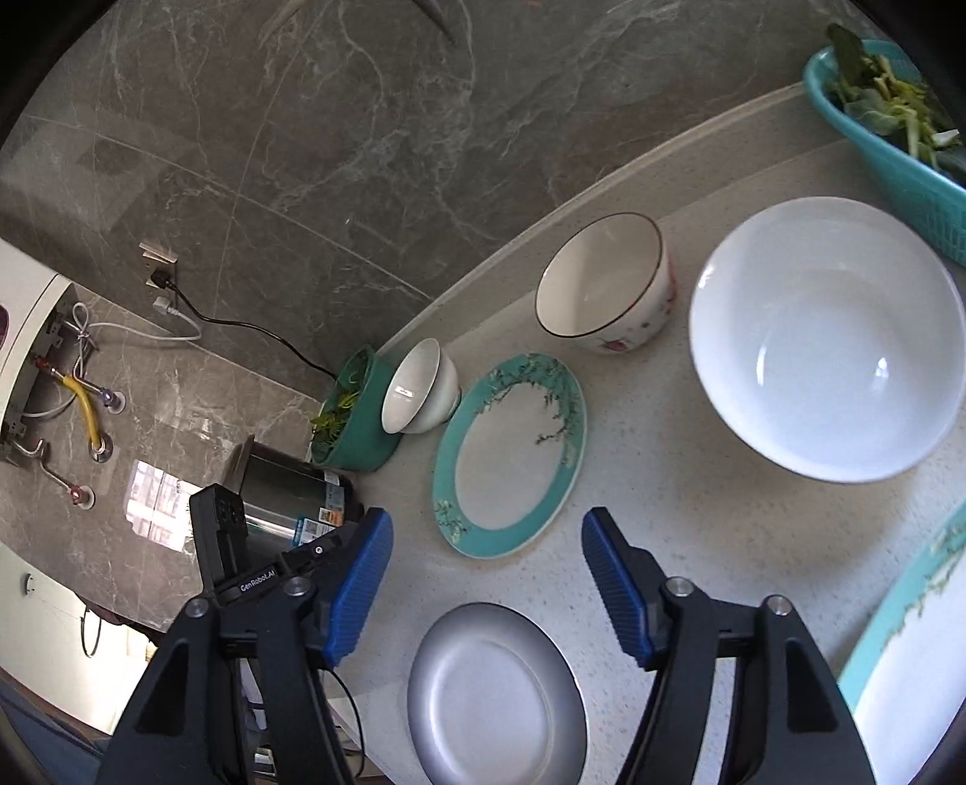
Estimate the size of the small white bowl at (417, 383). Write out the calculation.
True span ≈ 9.7 cm
Edges: (404, 432), (444, 351)
Apparent span = √((444 - 404)² + (432 - 351)²) = 90 px
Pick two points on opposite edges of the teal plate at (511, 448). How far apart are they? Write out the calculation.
True span ≈ 18.6 cm
Edges: (461, 552), (557, 360)
Apparent span = √((557 - 461)² + (552 - 360)²) = 215 px
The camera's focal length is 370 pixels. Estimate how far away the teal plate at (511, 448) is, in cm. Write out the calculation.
Distance = focal length · true span / apparent span = 370 · 18.6 / 215 = 32.0 cm
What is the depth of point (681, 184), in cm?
24.7
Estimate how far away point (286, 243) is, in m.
0.379
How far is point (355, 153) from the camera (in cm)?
27.2
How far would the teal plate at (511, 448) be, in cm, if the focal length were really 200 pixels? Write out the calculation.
Distance = focal length · true span / apparent span = 200 · 18.6 / 215 = 17.3 cm
